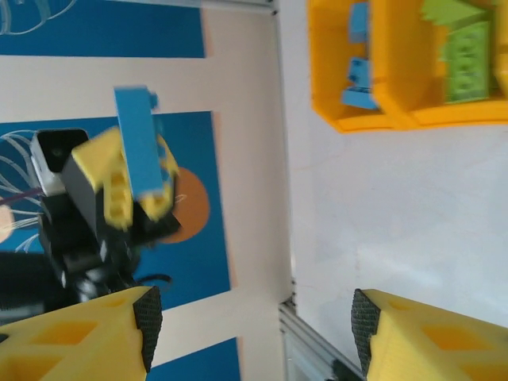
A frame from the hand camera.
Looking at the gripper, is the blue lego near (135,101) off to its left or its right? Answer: left
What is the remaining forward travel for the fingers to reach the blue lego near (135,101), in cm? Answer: 11.8 centimetres
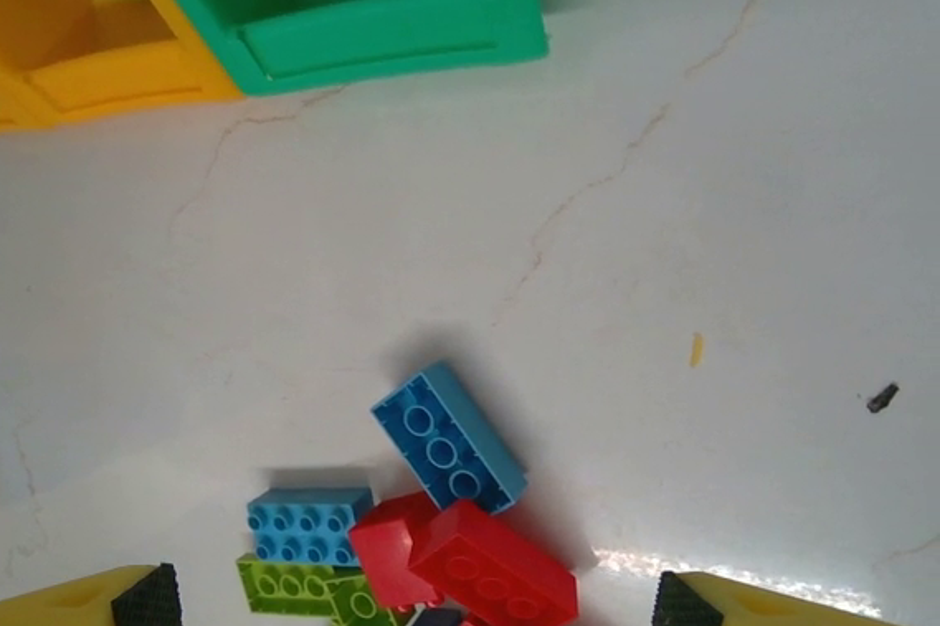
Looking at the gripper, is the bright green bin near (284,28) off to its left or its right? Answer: left
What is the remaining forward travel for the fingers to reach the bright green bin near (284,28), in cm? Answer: 18.3 centimetres
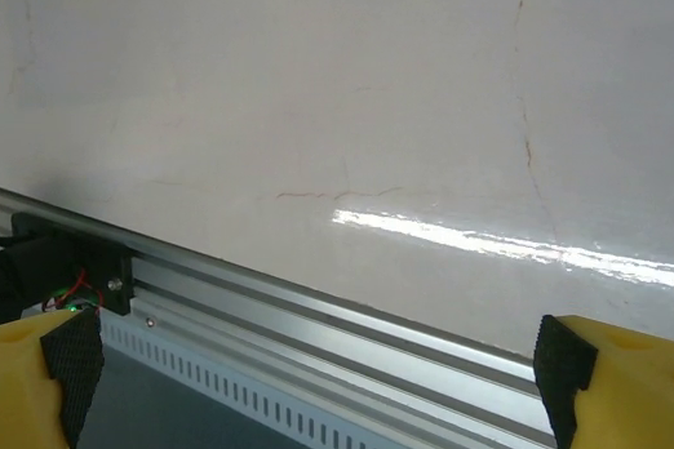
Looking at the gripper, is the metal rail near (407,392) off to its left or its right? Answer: right
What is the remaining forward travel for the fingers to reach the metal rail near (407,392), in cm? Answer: 16.1 centimetres
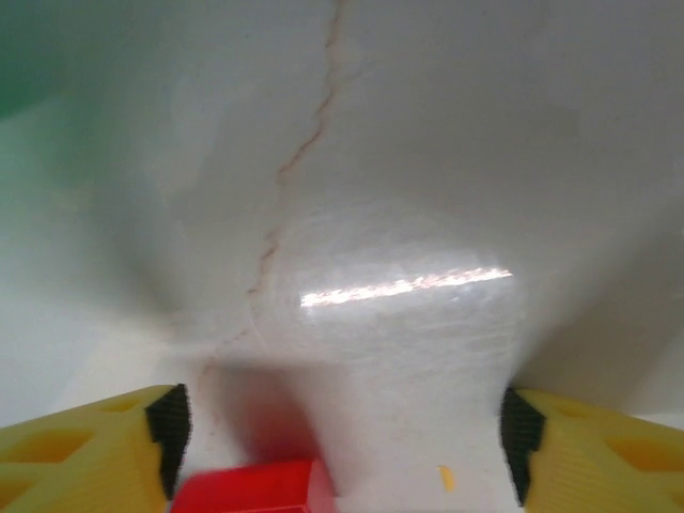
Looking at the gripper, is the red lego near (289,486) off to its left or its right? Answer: left
